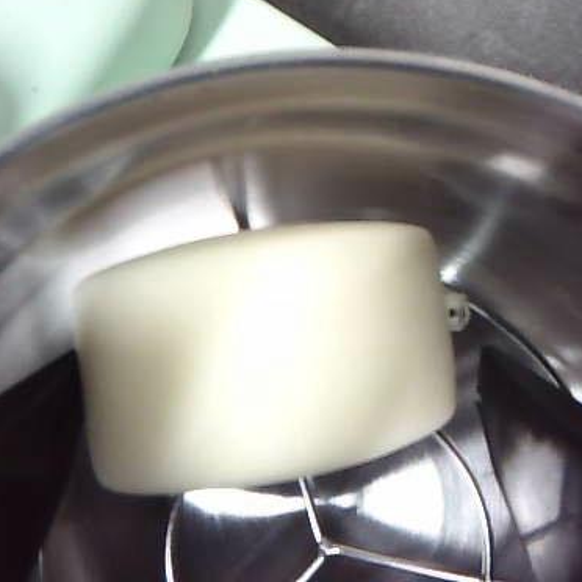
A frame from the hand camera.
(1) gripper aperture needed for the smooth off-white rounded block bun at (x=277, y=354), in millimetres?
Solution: roughly 35 millimetres
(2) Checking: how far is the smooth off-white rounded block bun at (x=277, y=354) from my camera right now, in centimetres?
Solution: roughly 9.7 centimetres
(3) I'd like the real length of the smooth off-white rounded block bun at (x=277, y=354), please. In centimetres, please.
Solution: roughly 5.6 centimetres
